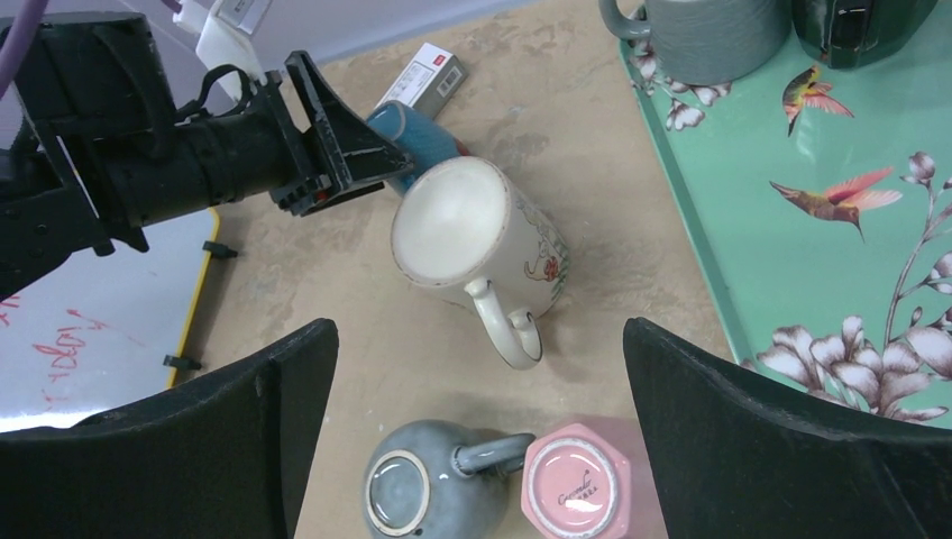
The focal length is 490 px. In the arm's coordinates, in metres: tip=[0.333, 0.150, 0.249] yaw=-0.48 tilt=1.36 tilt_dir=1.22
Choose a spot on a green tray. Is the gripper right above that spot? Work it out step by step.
Green tray: pixel (814, 281)
Spot straight below the gripper: (656, 420)
Gap right in the image ≈ 0.111 m
Gap up in the image ≈ 0.078 m
Image right, in the arm's axes = (cos(yaw), sin(yaw)) = (cos(-0.48), sin(-0.48)) = (0.887, -0.462)
Image up, in the arm's axes = (-sin(yaw), cos(yaw)) = (0.462, 0.887)
Move = gap right · image right + gap up · image up = 0.111 · (0.887, -0.462) + 0.078 · (0.462, 0.887) = (0.134, 0.018) m
New position = tip + move = (0.333, 0.150) + (0.134, 0.018) = (0.467, 0.168) m
Distance to move = √(0.134² + 0.018²) = 0.135 m
Lined up (within 0.02 m)? 0.135 ≥ 0.02, so no
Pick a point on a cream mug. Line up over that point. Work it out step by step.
Cream mug: pixel (481, 252)
Spot straight below the gripper: (656, 420)
Gap right in the image ≈ -0.073 m
Gap up in the image ≈ 0.099 m
Image right, in the arm's axes = (cos(yaw), sin(yaw)) = (cos(-0.48), sin(-0.48)) = (0.887, -0.462)
Image up, in the arm's axes = (-sin(yaw), cos(yaw)) = (0.462, 0.887)
Move = gap right · image right + gap up · image up = -0.073 · (0.887, -0.462) + 0.099 · (0.462, 0.887) = (-0.019, 0.122) m
New position = tip + move = (0.333, 0.150) + (-0.019, 0.122) = (0.314, 0.272) m
Distance to move = √((-0.019)² + 0.122²) = 0.123 m
Lined up already (within 0.02 m)? 0.123 ≥ 0.02, so no
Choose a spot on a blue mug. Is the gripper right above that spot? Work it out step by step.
Blue mug: pixel (394, 120)
Spot straight below the gripper: (656, 420)
Gap right in the image ≈ -0.158 m
Gap up in the image ≈ 0.247 m
Image right, in the arm's axes = (cos(yaw), sin(yaw)) = (cos(-0.48), sin(-0.48)) = (0.887, -0.462)
Image up, in the arm's axes = (-sin(yaw), cos(yaw)) = (0.462, 0.887)
Move = gap right · image right + gap up · image up = -0.158 · (0.887, -0.462) + 0.247 · (0.462, 0.887) = (-0.026, 0.292) m
New position = tip + move = (0.333, 0.150) + (-0.026, 0.292) = (0.307, 0.442) m
Distance to move = √((-0.026)² + 0.292²) = 0.293 m
Lined up (within 0.02 m)? 0.293 ≥ 0.02, so no
